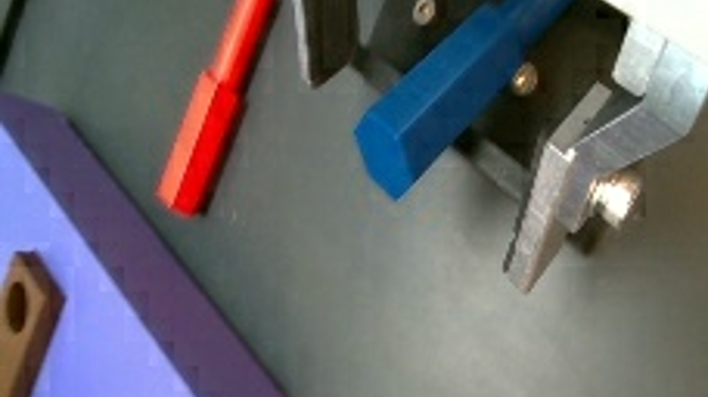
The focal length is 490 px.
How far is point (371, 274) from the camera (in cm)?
22.8
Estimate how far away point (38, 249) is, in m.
0.24
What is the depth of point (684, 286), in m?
0.18
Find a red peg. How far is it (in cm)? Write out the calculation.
Position in the image: (200, 150)
Opposite edges: (196, 85), (239, 102)
Size in the image = √((239 - 196)² + (102 - 85)²) = 46 px
Actual size ≈ 2.2 cm
Depth = focal length · actual size / size in the image = 490 · 2.2 / 46 = 23.4 cm
